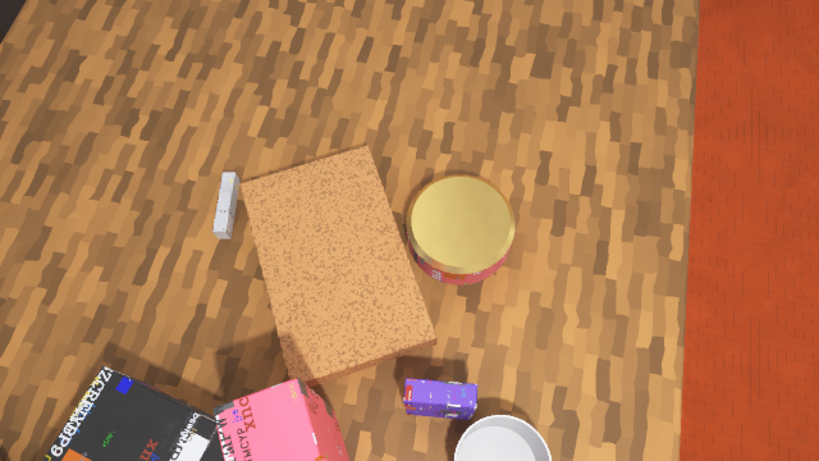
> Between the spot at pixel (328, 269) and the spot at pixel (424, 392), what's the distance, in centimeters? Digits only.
13.3
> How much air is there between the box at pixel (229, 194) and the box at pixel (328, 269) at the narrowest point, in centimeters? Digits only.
0.8
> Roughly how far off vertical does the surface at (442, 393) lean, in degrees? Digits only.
90
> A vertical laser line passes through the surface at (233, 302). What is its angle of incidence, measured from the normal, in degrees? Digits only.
0
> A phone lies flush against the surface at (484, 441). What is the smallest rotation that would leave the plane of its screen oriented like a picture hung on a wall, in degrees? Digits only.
90
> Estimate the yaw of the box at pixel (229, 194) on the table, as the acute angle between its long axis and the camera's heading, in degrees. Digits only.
5
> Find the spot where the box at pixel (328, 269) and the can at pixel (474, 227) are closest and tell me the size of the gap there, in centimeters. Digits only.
0.4
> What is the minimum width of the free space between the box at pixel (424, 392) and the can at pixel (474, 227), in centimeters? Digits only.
8.7
